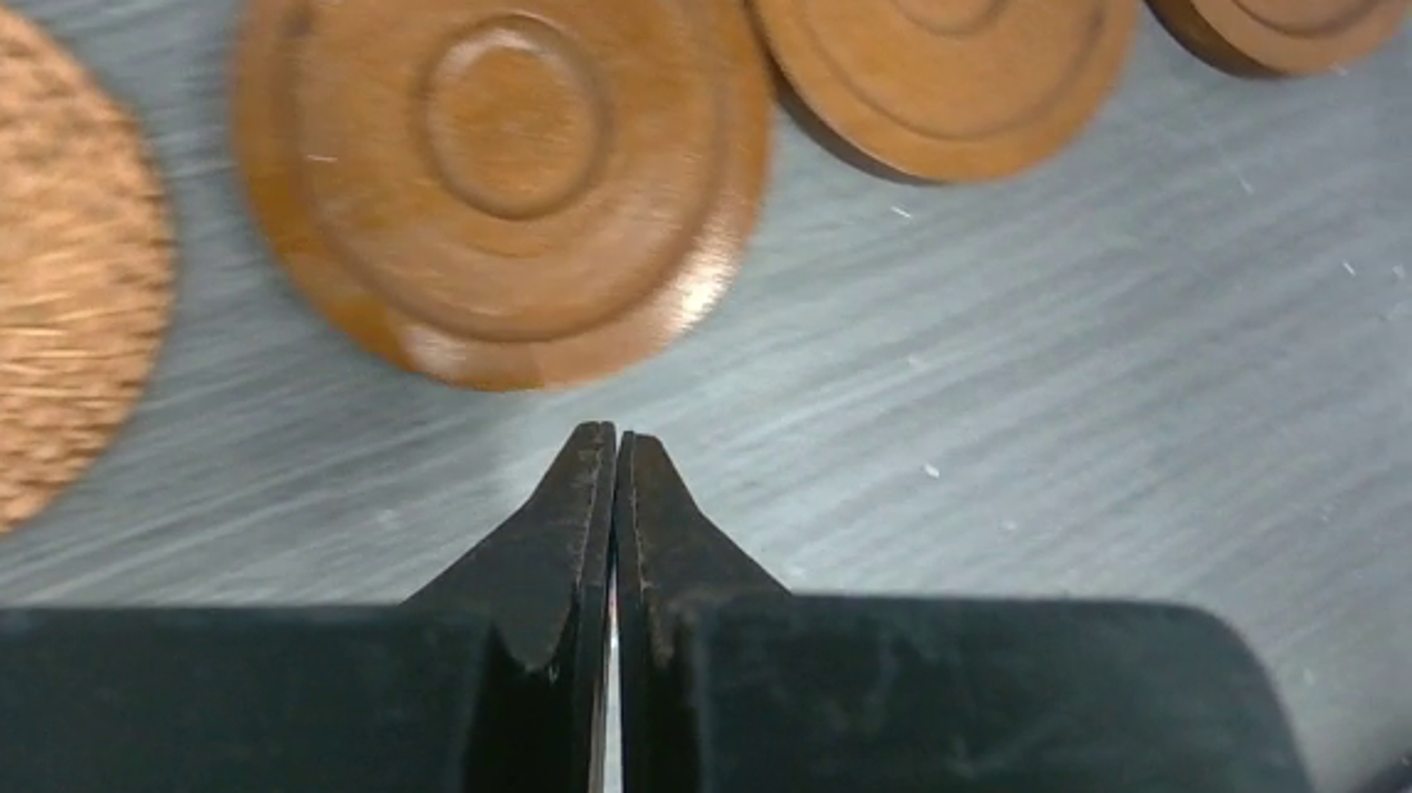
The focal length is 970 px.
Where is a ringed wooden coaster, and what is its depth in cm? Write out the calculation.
Position in the image: (506, 92)
Edge pixels: (237, 113), (767, 113)
Apparent span = 767 - 237 = 530 px
Actual span ≈ 10.5 cm
Depth = focal length * actual span / apparent span = 970 * 10.5 / 530 = 19.2 cm
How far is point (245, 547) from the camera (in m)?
0.186
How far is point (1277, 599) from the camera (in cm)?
27.3
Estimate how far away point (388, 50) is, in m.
0.184
